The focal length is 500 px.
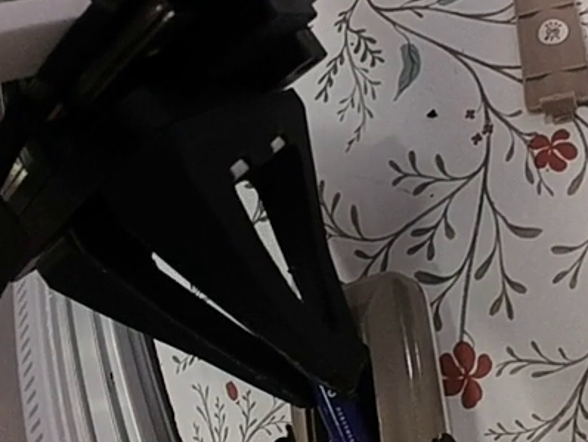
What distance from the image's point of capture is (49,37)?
8.1cm

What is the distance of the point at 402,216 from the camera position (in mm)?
169

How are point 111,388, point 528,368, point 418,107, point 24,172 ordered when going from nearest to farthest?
point 24,172
point 528,368
point 418,107
point 111,388

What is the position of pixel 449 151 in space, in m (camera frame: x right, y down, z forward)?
(0.053, -0.024, 0.164)

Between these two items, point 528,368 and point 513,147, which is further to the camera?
point 513,147

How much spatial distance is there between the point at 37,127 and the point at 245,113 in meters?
0.047

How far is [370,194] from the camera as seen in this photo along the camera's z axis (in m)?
0.181

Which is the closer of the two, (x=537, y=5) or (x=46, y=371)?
(x=537, y=5)

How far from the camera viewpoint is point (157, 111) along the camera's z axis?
9.0cm

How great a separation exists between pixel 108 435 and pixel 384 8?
249mm

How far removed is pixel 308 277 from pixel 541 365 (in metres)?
0.069

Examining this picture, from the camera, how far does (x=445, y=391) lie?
13.9 centimetres

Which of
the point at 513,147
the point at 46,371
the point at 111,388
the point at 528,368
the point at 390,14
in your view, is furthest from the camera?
the point at 46,371

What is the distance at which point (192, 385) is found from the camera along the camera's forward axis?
0.681 feet

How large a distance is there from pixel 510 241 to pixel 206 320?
0.295 ft

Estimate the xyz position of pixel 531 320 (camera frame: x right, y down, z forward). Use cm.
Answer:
(6.6, 2.9, 12.9)

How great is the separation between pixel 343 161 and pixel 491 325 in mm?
87

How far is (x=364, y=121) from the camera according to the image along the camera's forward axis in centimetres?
19.4

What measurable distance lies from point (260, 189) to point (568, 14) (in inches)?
4.82

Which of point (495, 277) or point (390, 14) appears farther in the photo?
point (390, 14)

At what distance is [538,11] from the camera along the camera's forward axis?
155 millimetres

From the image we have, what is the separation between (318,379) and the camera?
123 mm

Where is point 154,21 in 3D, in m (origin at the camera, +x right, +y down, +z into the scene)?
(-0.025, -0.035, 0.082)
